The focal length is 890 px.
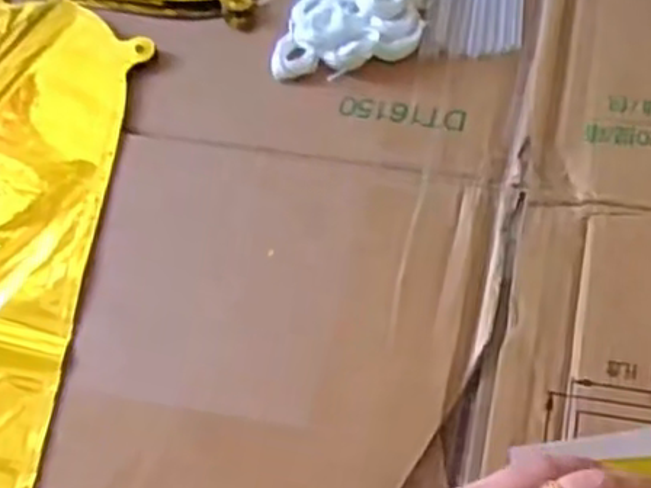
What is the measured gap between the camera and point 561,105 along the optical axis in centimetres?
42.6

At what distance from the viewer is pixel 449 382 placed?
0.364m

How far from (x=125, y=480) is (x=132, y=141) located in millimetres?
171

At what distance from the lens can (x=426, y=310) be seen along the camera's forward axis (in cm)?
38.2

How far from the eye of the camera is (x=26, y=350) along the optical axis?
1.327ft

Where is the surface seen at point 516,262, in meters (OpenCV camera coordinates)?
(0.085, 0.008, 0.386)

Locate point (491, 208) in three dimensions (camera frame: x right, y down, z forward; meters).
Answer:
(0.077, -0.016, 0.401)

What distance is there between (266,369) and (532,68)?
20.2 cm

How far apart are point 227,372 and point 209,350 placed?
1.4cm

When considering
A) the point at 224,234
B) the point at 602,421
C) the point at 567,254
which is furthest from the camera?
the point at 224,234

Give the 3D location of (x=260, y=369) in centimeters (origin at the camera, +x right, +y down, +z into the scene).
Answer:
(-2.6, 5.3, 38.5)

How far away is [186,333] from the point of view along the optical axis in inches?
15.73

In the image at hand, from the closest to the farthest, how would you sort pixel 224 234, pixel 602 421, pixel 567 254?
pixel 602 421, pixel 567 254, pixel 224 234

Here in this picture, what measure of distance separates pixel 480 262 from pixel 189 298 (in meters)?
0.130

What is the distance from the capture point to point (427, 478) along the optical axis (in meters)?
0.349

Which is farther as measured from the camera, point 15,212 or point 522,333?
point 15,212

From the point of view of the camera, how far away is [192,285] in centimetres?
41.0

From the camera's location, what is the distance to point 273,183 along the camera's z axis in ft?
1.415

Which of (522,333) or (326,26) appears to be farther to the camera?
(326,26)

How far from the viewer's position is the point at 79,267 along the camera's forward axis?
1.396 ft

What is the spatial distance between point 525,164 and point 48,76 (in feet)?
0.834

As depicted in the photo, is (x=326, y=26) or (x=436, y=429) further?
(x=326, y=26)

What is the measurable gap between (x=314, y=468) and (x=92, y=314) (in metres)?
0.126
